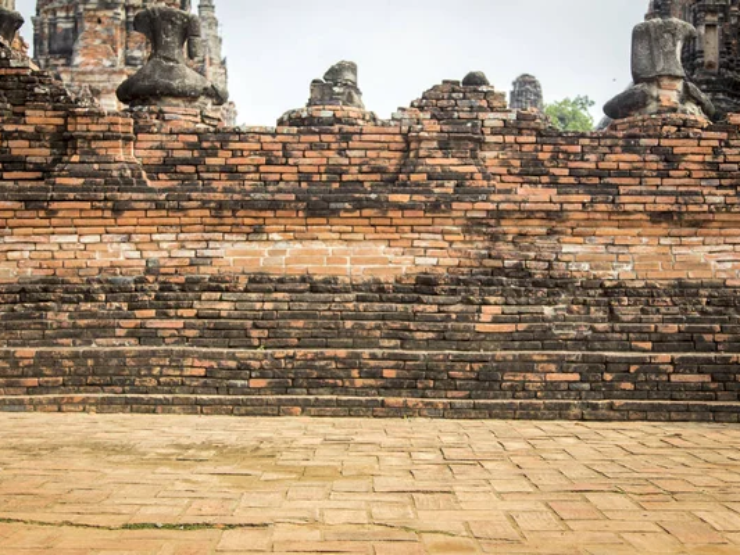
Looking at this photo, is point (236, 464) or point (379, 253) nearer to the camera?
point (236, 464)

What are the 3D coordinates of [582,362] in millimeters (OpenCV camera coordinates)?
(1559, 627, 5898)

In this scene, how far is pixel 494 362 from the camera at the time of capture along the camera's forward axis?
589 cm

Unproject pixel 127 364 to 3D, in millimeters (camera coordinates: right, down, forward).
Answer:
(-1803, 644, 5905)

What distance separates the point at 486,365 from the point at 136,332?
2.66 m

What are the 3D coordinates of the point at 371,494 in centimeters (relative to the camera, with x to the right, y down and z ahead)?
(1, 102, 375)

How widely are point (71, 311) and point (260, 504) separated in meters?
3.23

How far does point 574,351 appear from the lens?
604cm

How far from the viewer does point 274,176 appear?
6.58m

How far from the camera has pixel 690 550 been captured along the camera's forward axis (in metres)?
3.08

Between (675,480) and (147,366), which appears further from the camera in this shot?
(147,366)

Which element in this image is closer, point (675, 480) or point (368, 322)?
point (675, 480)

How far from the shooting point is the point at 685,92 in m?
8.04

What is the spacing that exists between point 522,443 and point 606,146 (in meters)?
2.94

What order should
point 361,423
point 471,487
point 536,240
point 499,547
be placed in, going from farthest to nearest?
point 536,240 > point 361,423 > point 471,487 > point 499,547

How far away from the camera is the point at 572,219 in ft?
21.4

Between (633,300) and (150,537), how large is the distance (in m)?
4.39

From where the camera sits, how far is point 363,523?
3332mm

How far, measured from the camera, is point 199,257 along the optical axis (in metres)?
6.36

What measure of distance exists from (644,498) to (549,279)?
285 cm

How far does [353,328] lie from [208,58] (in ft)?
55.1

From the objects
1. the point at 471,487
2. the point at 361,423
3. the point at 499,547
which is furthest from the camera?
the point at 361,423

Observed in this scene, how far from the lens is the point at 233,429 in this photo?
17.1ft
